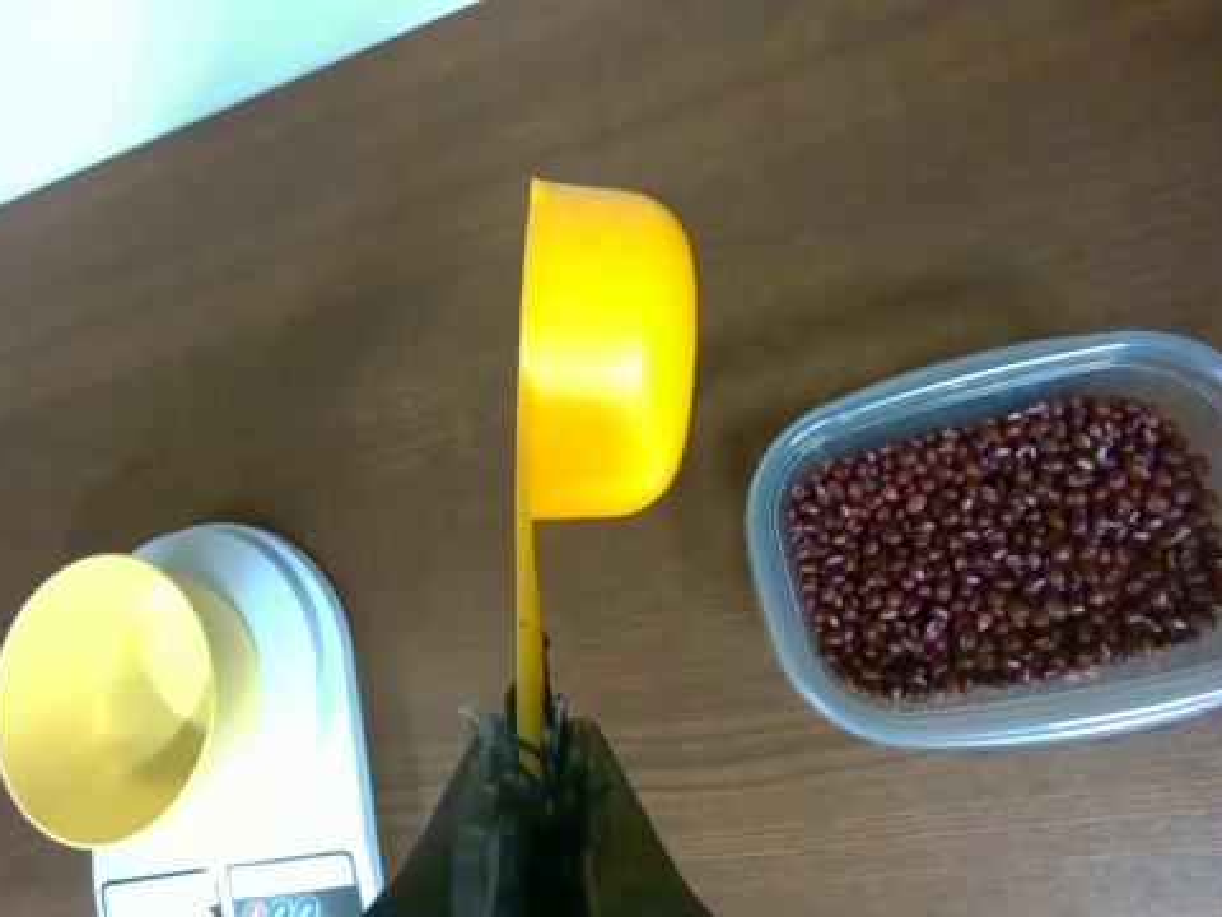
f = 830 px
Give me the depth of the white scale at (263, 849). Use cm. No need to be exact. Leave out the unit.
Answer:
38
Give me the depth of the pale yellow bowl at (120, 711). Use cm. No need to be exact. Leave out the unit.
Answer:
39
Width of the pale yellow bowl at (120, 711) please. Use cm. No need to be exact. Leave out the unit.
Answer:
12
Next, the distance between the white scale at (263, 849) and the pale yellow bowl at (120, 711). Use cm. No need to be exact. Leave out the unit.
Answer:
10
